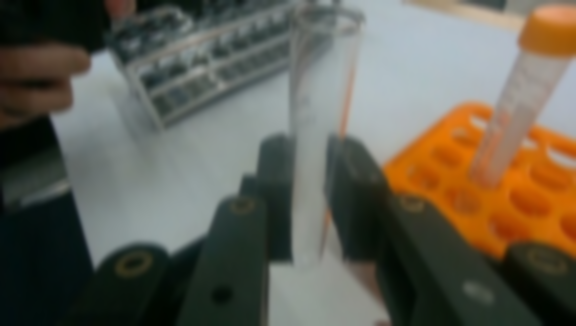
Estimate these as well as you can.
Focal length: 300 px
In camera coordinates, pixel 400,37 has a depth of 14.8 in.
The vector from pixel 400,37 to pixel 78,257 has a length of 16.2 in.
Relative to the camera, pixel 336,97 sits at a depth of 2.5 in.
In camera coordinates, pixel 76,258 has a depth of 8.6 in.
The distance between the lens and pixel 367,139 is 10.1 in.
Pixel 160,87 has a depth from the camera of 10.4 in.
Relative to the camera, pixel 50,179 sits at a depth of 45.4 in.
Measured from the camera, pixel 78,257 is 8.7 in away.
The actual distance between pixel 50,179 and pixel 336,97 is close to 56.7 in.
